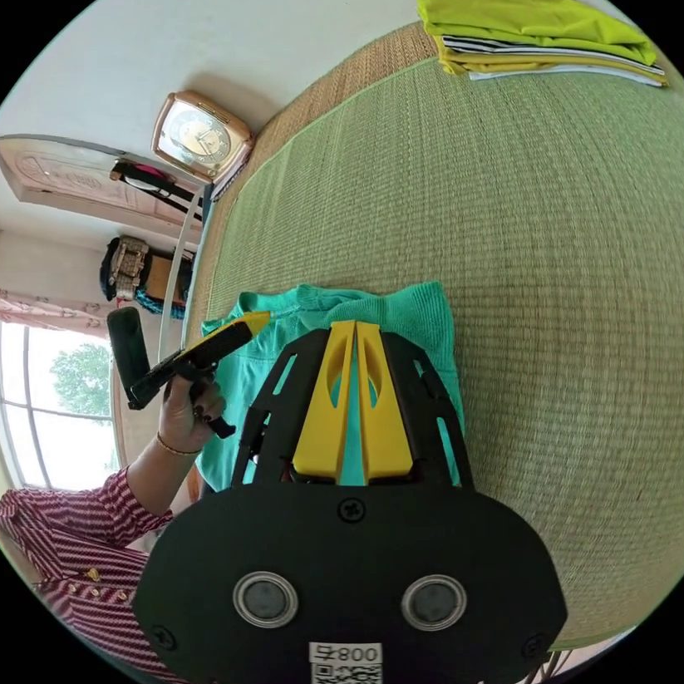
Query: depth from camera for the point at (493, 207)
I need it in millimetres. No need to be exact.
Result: about 147 mm
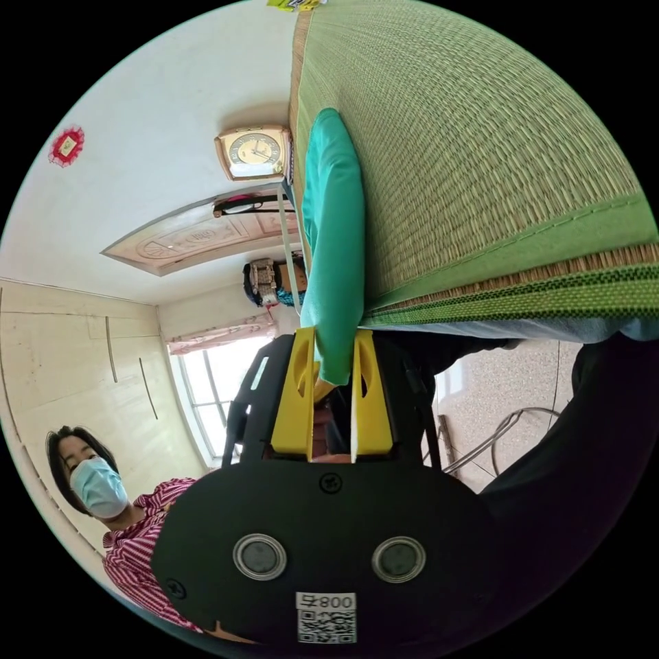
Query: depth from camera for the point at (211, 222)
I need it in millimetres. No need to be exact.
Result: about 1253 mm
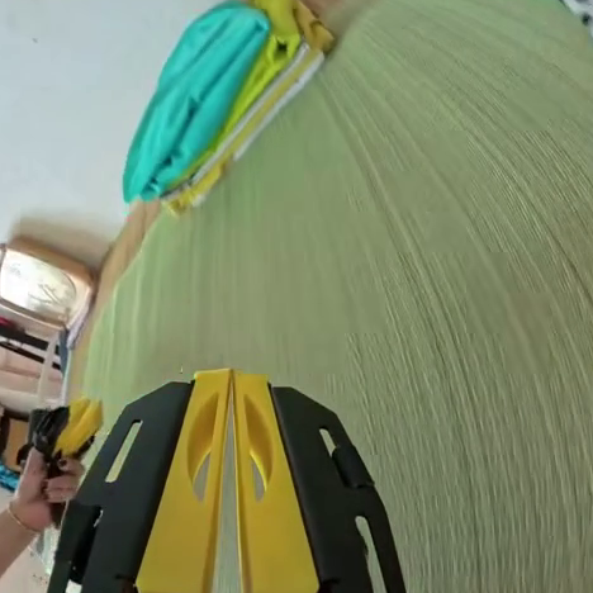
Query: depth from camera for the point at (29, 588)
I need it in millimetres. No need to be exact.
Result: about 1547 mm
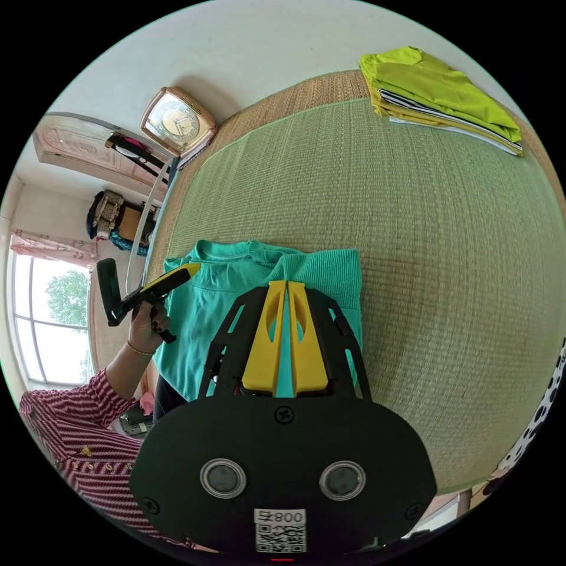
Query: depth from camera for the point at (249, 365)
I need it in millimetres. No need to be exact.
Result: about 66 mm
